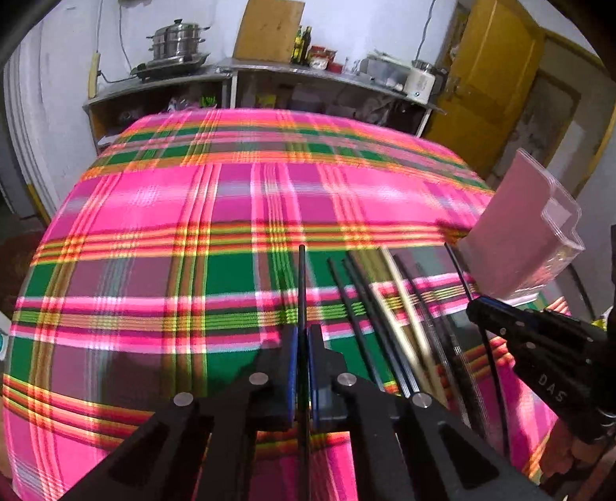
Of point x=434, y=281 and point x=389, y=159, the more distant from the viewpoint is point x=389, y=159.
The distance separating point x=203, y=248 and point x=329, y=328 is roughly 4 inches.
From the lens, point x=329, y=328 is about 6 inches away.
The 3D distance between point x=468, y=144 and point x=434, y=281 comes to 69 inches.
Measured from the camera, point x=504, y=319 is 5 inches away.
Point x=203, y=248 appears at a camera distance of 7 inches.
